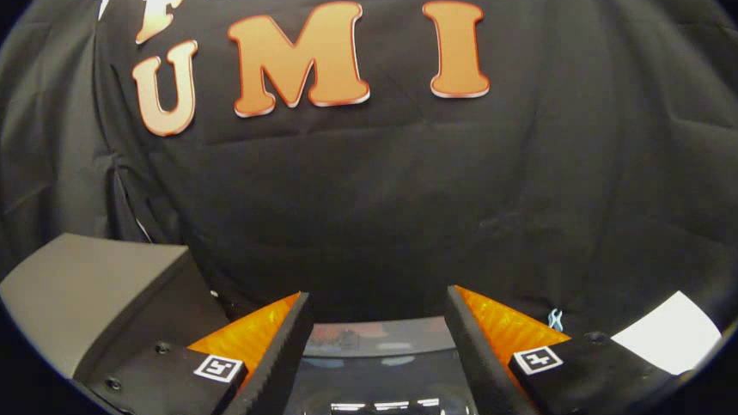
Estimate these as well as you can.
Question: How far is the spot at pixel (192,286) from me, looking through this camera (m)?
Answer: 0.312

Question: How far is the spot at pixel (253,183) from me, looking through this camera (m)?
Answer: 0.806

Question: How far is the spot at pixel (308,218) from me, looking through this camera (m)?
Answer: 0.841

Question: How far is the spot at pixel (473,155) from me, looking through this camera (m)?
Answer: 0.718

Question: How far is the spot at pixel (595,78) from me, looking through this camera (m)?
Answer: 0.599

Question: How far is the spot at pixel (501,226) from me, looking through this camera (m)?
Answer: 0.819

